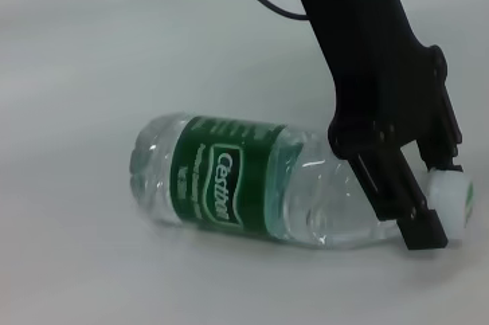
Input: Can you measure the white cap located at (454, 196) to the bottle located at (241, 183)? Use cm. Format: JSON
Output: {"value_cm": 10.5}
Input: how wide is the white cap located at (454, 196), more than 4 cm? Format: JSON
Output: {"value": false}
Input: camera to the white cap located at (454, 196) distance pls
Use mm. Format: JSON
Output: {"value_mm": 396}
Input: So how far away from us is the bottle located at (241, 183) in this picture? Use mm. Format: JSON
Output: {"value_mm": 409}
